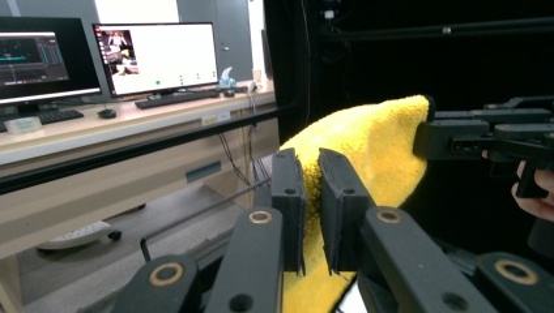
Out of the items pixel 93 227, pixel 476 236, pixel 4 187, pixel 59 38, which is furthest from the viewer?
pixel 93 227

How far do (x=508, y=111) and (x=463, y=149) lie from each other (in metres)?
0.060

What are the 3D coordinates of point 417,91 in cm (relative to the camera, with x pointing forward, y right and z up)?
(117.4, 58.2, 27.0)

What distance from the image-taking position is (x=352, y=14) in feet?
4.264

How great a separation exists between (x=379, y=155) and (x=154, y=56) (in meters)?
1.651

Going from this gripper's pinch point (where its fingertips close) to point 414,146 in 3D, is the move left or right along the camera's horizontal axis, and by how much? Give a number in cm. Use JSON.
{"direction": "right", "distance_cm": 8.1}

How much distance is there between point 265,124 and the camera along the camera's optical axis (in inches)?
68.00

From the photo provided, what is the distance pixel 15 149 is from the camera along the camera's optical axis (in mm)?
966

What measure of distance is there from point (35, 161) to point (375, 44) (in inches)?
56.15

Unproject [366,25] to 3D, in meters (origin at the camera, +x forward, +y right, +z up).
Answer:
(1.262, 0.398, 0.588)

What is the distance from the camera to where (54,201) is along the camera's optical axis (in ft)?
3.686

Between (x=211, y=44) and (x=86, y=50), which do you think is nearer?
(x=86, y=50)

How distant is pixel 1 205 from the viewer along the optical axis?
40.26 inches

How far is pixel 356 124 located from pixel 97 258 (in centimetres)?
176.3

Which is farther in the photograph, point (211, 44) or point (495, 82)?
point (211, 44)

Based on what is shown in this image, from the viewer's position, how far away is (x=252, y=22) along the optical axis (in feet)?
16.821

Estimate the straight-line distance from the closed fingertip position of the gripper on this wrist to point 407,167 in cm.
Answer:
10.5

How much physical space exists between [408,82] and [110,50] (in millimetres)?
1426

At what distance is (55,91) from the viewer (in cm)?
134.4

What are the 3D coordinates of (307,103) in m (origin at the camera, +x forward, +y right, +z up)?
(1.436, 0.153, 0.269)

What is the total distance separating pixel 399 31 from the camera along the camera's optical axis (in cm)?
111.6

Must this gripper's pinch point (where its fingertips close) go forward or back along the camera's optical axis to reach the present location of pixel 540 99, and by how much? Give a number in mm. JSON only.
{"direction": "forward", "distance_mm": 96}

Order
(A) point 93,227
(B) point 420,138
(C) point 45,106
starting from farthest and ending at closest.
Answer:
(A) point 93,227 > (C) point 45,106 > (B) point 420,138

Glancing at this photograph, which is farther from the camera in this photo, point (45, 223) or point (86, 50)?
point (86, 50)

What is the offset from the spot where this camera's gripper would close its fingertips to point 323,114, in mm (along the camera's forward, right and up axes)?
(1437, 241, 240)

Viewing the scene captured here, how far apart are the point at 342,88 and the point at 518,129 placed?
1.324 metres

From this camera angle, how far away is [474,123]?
0.578ft
